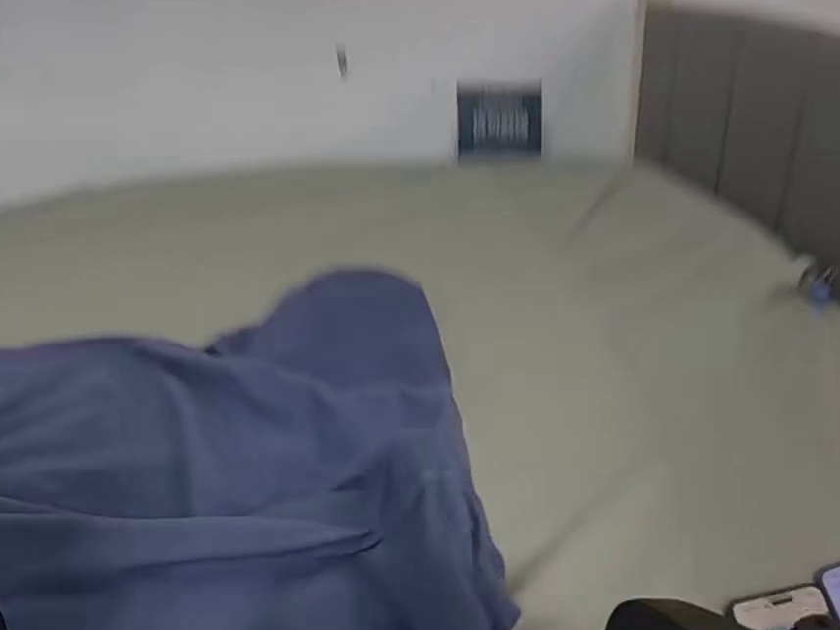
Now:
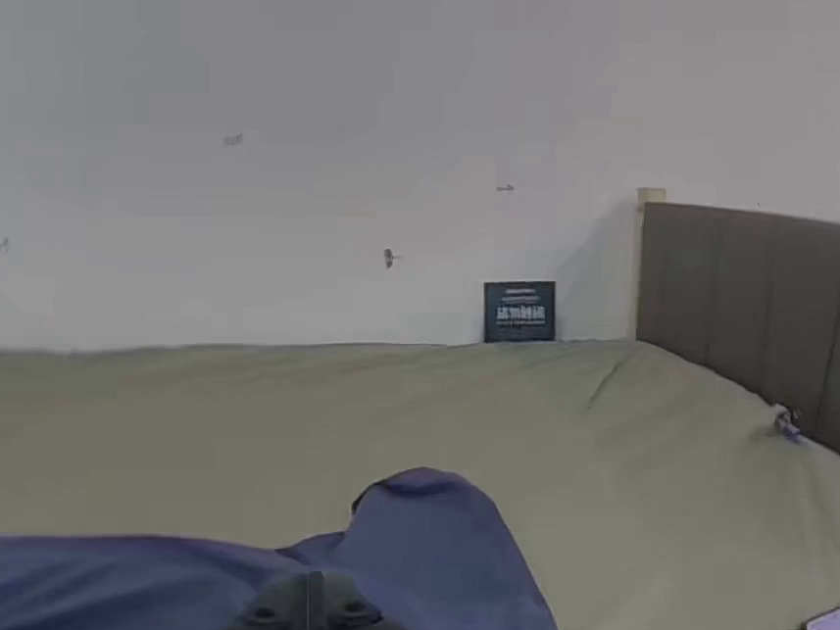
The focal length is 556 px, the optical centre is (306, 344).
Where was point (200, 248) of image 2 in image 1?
[130, 71]
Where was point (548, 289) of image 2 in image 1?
[533, 95]
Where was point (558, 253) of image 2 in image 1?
[544, 52]
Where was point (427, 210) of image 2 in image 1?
[387, 5]
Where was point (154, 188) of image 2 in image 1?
[72, 13]
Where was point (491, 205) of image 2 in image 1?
out of view
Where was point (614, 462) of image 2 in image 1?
[597, 312]
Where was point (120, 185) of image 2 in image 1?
[36, 16]
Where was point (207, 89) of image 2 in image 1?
out of view
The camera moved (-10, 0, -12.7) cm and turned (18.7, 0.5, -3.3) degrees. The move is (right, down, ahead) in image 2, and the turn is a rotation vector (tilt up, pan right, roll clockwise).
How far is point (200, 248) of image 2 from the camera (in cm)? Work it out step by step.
Match in image 1: (130, 71)
Lens distortion: too large to triangulate
Depth by eye: about 126.3 cm
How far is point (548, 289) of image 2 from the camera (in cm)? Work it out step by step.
Match in image 1: (533, 95)
Lens distortion: too large to triangulate
Depth by eye: about 122.5 cm
